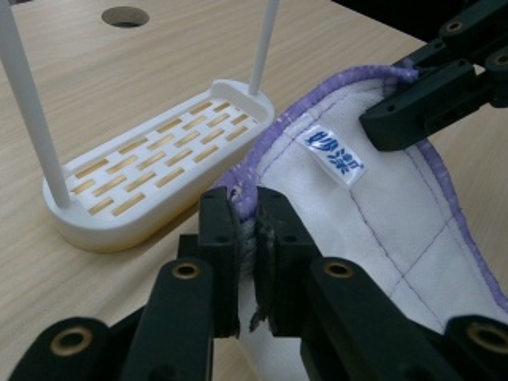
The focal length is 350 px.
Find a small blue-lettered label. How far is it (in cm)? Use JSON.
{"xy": [335, 156], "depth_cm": 11.6}
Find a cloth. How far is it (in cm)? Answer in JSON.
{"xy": [384, 223], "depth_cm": 13.0}
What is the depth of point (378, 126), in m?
0.124
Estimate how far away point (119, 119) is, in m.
0.259
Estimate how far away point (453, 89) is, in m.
0.125
